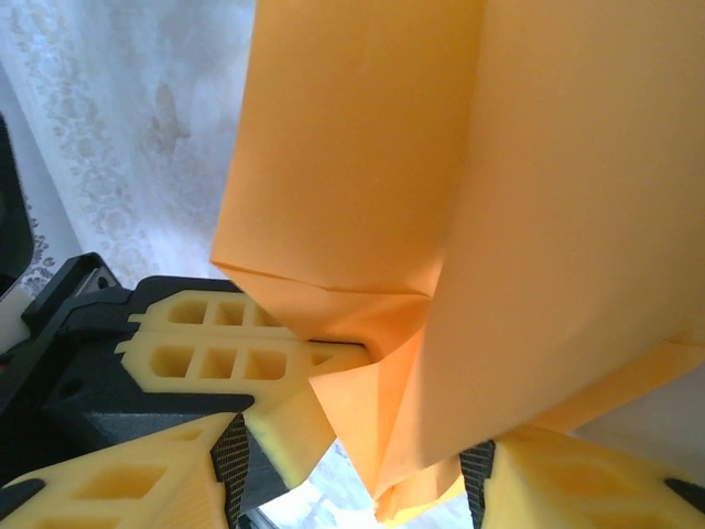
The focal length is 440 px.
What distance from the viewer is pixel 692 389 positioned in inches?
2.76

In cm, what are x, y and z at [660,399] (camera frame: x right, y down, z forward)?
(5.4, 2.3, 7.5)

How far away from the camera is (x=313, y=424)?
111 millimetres

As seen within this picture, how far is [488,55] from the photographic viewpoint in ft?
0.237

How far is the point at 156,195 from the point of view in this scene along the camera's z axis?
0.252 m

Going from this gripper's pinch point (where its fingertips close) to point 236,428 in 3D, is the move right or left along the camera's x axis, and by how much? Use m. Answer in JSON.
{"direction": "left", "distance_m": 0.024}

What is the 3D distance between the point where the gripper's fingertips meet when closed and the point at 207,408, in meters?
0.034

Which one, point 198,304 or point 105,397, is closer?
point 105,397

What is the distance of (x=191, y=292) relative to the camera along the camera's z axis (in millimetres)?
130

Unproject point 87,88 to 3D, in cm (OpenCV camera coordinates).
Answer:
(-17.7, -12.0, 28.6)

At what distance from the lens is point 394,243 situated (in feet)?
0.294

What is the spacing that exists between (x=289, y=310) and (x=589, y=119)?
0.069 meters

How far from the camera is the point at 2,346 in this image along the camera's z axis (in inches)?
4.70

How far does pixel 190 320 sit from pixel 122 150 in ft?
0.651

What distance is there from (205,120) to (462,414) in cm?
14.5

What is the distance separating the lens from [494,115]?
0.073 meters

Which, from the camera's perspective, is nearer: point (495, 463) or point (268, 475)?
point (495, 463)

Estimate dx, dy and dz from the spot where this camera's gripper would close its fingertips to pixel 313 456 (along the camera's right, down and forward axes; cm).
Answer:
(-1.1, 1.4, 2.0)

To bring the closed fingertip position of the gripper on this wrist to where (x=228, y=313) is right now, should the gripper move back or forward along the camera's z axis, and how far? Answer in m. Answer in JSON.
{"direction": "forward", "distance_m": 0.036}

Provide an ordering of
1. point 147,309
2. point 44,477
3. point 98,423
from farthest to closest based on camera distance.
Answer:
point 147,309 → point 98,423 → point 44,477

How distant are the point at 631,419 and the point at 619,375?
1.1cm

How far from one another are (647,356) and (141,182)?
276 millimetres

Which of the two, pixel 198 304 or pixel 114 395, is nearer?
pixel 114 395

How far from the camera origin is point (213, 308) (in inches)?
4.95

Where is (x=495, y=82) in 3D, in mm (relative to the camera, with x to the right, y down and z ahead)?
(24, -31, 72)

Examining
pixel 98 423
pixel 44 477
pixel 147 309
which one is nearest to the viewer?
pixel 44 477

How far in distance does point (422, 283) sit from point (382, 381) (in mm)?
32
